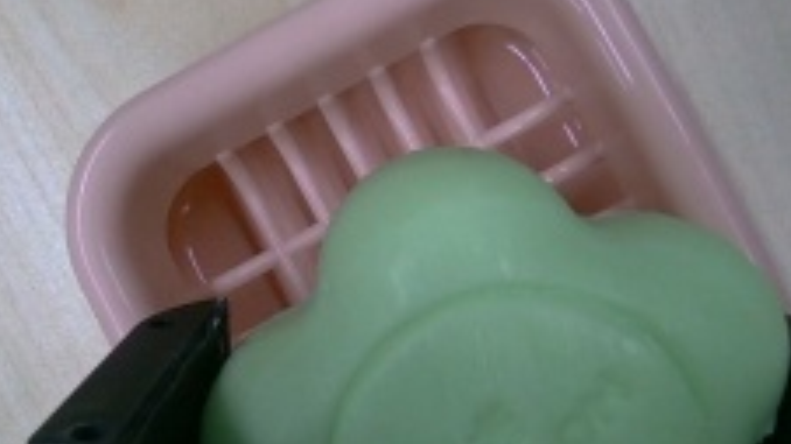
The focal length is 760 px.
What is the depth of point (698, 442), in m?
0.072
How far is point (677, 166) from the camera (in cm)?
10.4
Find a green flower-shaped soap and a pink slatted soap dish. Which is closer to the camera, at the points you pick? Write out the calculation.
Green flower-shaped soap: pixel (495, 442), depth ≈ 7.1 cm
Pink slatted soap dish: pixel (358, 99), depth ≈ 11.8 cm
Depths: 7.1 < 11.8
Answer: green flower-shaped soap
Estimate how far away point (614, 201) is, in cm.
11.3
